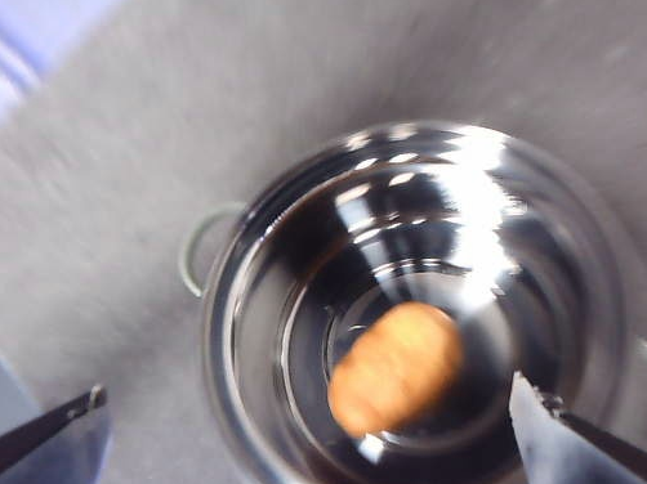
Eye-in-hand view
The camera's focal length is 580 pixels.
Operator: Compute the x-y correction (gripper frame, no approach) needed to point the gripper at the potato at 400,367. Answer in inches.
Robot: right by 1.9in and down by 3.6in
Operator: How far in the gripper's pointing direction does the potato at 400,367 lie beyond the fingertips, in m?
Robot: approximately 0.183m
